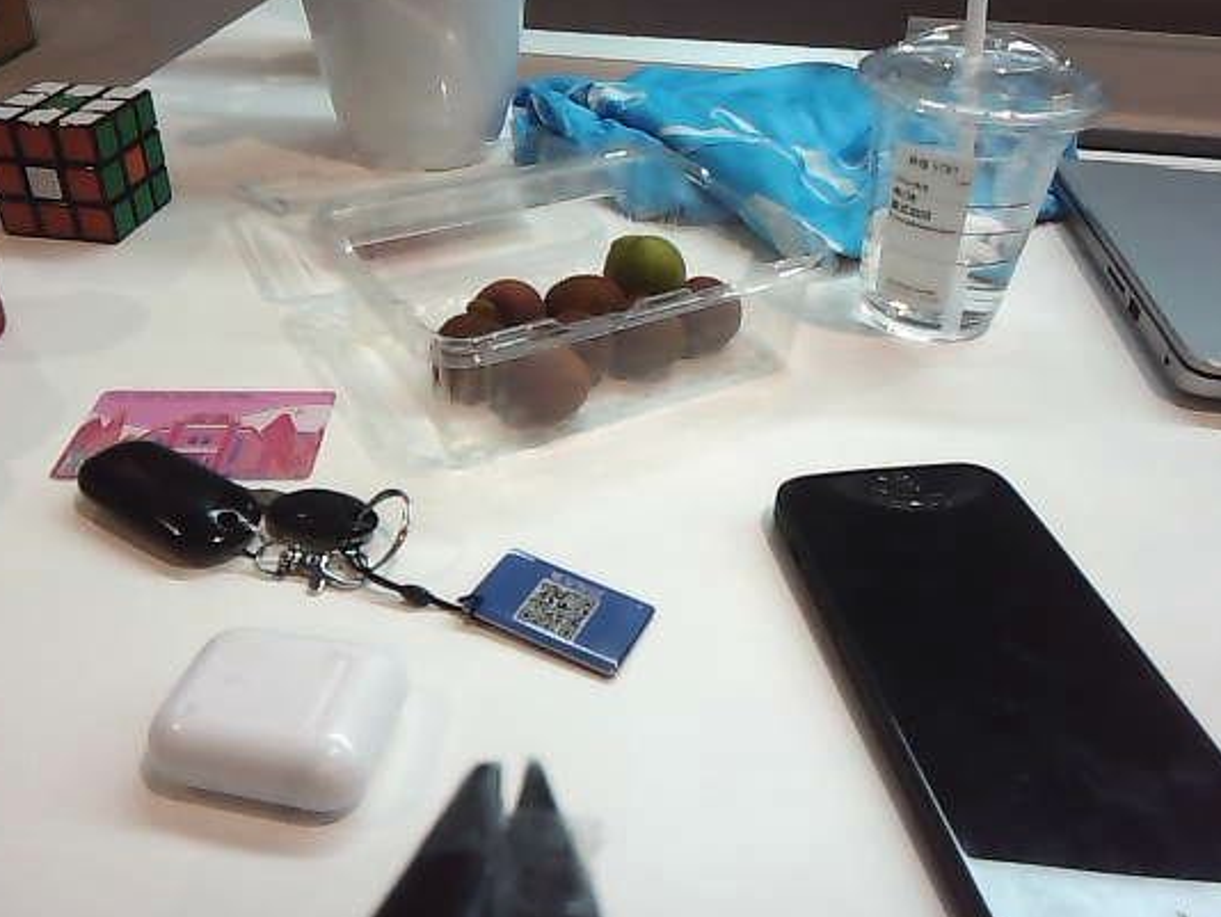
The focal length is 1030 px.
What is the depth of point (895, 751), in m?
0.262
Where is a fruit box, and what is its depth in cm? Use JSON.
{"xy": [570, 296], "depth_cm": 41.7}
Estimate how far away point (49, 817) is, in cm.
24.5
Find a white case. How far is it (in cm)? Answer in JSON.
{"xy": [275, 716], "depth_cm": 24.7}
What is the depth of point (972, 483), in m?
0.348
